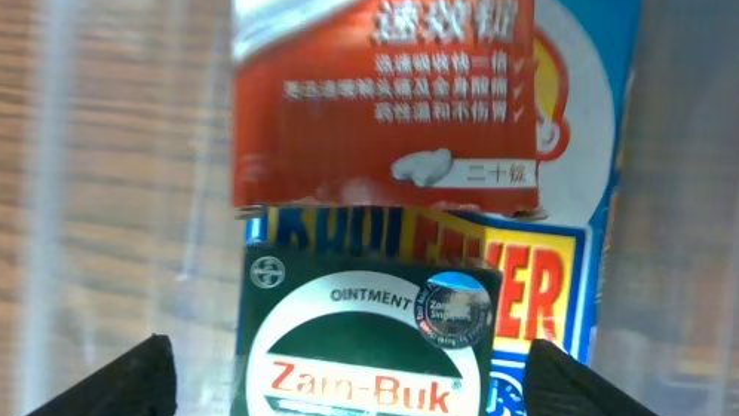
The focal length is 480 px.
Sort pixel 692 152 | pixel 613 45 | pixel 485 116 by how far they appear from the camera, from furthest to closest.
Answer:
pixel 692 152 → pixel 613 45 → pixel 485 116

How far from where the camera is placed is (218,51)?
170mm

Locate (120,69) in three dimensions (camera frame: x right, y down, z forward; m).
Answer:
(-0.092, -0.051, 0.172)

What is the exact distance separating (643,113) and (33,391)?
0.809 ft

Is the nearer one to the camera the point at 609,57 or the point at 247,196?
the point at 247,196

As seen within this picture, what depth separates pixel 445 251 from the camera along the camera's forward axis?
5.42 inches

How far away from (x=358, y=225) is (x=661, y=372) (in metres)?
0.122

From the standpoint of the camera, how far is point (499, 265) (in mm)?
139

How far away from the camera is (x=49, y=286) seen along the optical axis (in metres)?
0.179

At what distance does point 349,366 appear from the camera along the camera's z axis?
0.114 m

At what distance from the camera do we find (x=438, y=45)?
10.0 cm

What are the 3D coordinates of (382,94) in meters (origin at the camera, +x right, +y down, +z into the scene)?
(0.003, -0.024, 0.101)

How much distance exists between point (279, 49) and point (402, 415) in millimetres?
88

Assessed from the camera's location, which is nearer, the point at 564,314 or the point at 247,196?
the point at 247,196

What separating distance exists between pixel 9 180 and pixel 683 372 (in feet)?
0.833

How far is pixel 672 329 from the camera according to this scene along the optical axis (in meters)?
0.167

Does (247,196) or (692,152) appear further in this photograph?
(692,152)

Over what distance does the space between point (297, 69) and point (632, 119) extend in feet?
0.394

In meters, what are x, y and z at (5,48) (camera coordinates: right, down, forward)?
(-0.138, -0.061, 0.174)

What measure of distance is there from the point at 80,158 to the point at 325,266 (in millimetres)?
120

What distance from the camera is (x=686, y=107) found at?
16.3 cm

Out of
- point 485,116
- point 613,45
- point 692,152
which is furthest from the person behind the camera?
point 692,152

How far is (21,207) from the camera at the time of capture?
0.178m
